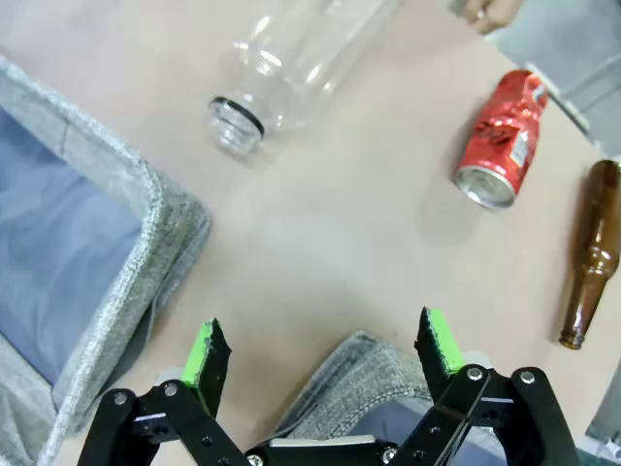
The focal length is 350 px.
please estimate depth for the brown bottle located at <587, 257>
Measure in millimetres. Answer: That's 259 millimetres.
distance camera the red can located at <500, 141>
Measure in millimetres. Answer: Estimated at 235 millimetres.
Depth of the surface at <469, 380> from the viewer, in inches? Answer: The depth is 3.7 inches.
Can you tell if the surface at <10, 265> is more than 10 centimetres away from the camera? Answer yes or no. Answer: yes
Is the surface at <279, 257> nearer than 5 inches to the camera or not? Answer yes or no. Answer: no
